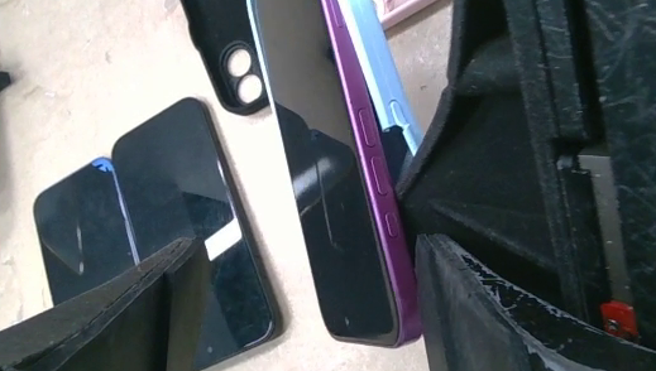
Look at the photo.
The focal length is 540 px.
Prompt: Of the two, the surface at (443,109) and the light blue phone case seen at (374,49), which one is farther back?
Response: the light blue phone case seen at (374,49)

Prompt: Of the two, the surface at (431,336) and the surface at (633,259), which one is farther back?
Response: the surface at (431,336)

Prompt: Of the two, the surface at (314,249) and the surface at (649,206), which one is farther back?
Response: the surface at (314,249)

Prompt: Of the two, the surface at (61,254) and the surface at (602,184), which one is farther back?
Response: the surface at (61,254)

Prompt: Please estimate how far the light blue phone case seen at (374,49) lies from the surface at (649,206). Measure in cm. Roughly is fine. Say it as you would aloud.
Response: ten centimetres

